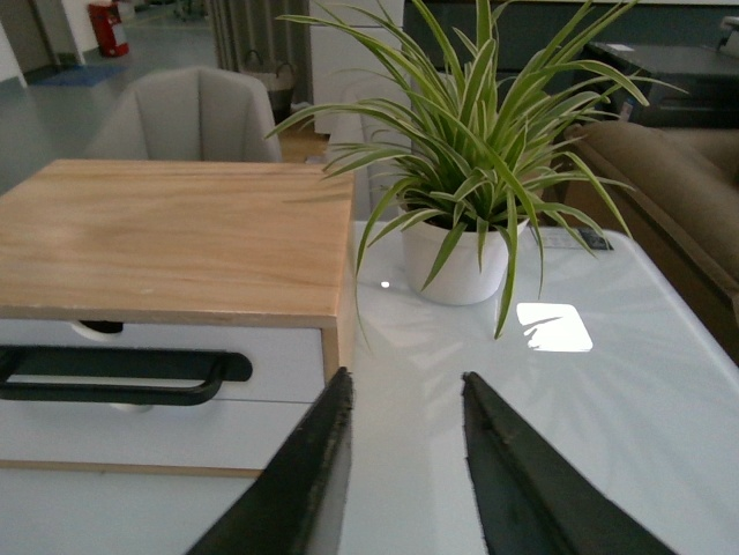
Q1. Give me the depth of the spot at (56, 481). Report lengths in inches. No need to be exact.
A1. approx. 17 in

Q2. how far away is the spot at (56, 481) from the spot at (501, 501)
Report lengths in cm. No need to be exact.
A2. approx. 50 cm

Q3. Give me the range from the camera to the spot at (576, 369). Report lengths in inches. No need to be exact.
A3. approx. 22 in

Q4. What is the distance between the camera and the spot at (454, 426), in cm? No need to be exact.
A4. approx. 50 cm

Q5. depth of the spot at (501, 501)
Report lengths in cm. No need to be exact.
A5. approx. 8 cm

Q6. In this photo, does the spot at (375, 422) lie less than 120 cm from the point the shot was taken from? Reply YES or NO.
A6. YES

